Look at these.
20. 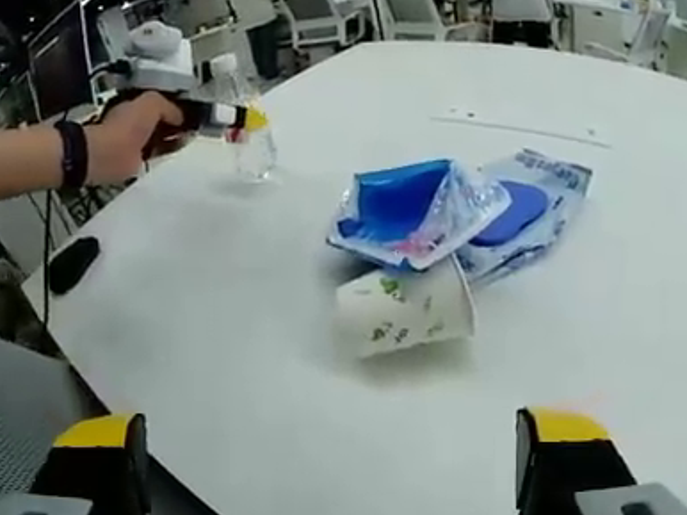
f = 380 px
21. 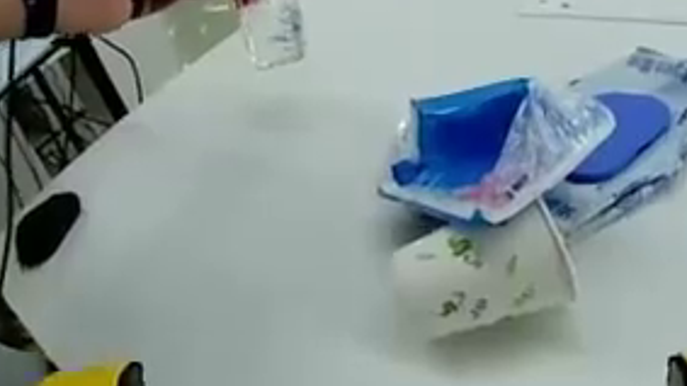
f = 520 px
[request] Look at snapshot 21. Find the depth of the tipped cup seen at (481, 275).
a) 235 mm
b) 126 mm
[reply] a) 235 mm
